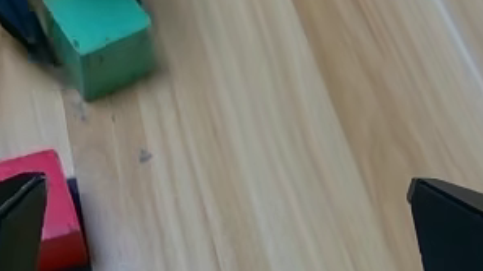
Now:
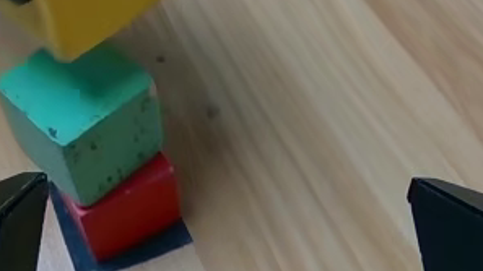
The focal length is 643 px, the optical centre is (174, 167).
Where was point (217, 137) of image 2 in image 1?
[143, 180]
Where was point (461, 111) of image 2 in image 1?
[374, 202]
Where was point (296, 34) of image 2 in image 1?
[245, 89]
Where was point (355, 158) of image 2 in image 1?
[264, 229]
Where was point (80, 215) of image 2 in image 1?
out of view
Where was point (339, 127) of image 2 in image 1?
[258, 195]
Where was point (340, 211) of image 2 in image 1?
out of view
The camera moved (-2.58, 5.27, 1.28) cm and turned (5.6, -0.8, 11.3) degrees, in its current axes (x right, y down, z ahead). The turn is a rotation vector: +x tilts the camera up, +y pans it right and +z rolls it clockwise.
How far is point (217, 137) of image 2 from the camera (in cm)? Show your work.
Same point in image 1: (143, 180)
Lens distortion: small
Without the rotation = (143, 180) rotated by (-5.6, 0.8, -11.3) degrees = (161, 248)
Shift in y = 248 - 137 = 111 px
Pixels from centre = 248 - 167 = 81 px
Depth = (focal length * move down - pixels from centre * move ahead) / shift = (643 * 5.27 - 81 * 1.28) / 111 = (3388.61 - 103.68) / 111 = 3284.93 / 111 = 29.6 cm
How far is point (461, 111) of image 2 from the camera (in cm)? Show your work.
Same point in image 1: (374, 202)
Lens distortion: small
Without the rotation = (374, 202) rotated by (-5.6, 0.8, -11.3) degrees = (395, 224)
Shift in y = 224 - 111 = 113 px
Pixels from centre = 224 - 167 = 57 px
Depth = (focal length * move down - pixels from centre * move ahead) / shift = (643 * 5.27 - 57 * 1.28) / 113 = (3388.61 - 72.96) / 113 = 3315.65 / 113 = 29.3 cm
